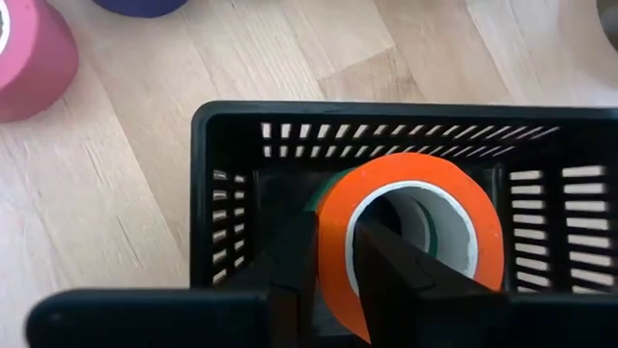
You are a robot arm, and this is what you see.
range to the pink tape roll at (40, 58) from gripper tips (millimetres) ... 133
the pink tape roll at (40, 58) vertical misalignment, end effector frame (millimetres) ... 55 up
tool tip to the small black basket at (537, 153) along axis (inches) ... 1.5
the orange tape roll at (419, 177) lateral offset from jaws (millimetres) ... 24 to the right
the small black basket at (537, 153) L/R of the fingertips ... right
